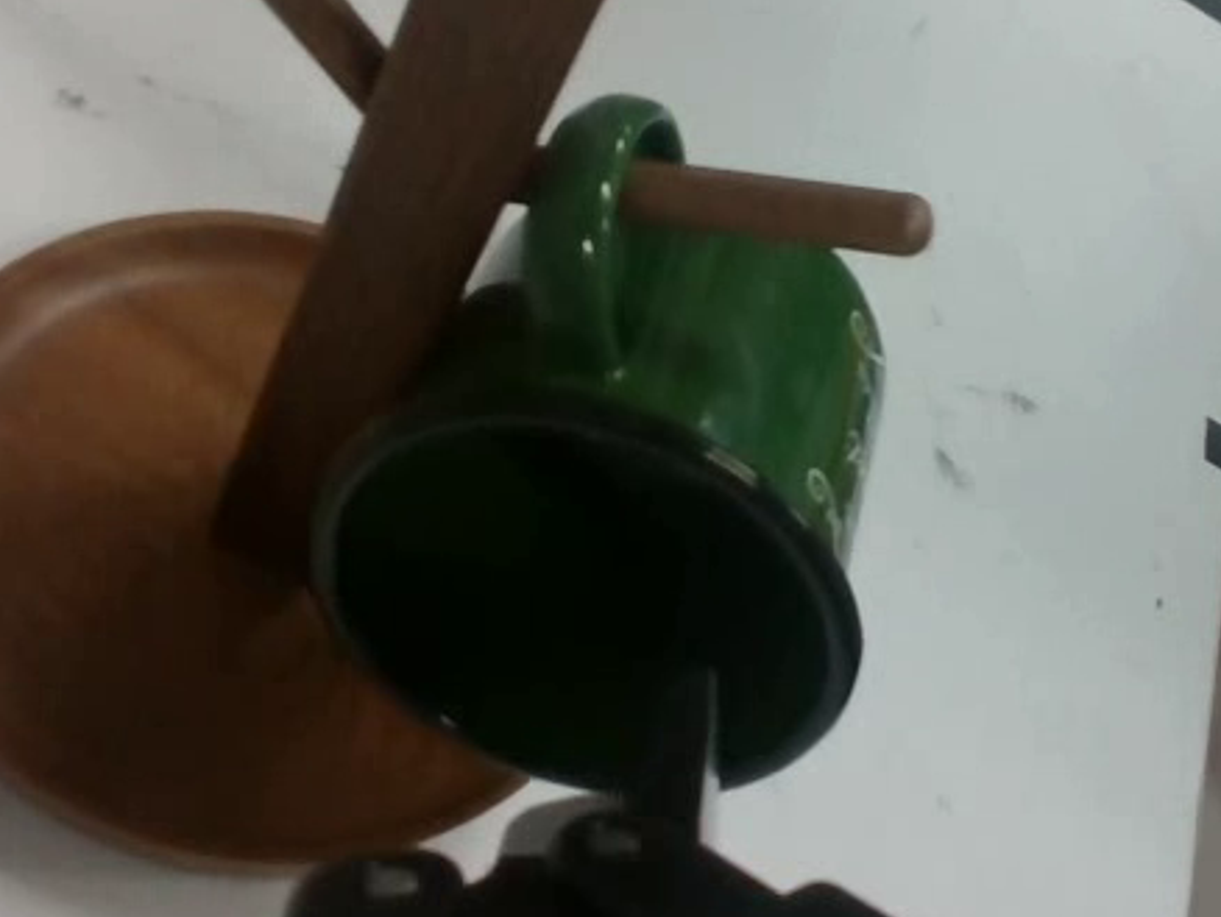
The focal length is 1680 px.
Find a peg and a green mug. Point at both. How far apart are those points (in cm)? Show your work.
Peg: at (768, 204), depth ≈ 25.2 cm
Green mug: at (745, 374), depth ≈ 27.3 cm
Offset in the image plane ≈ 2.5 cm
Depth offset = 27.3 - 25.2 = 2.1 cm
Distance = √(offset in the image plane² + depth offset²) = √(2.5² + 2.1²) = 3.3 cm
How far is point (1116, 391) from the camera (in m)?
0.529
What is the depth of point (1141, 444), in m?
0.521
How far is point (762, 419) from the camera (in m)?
0.270
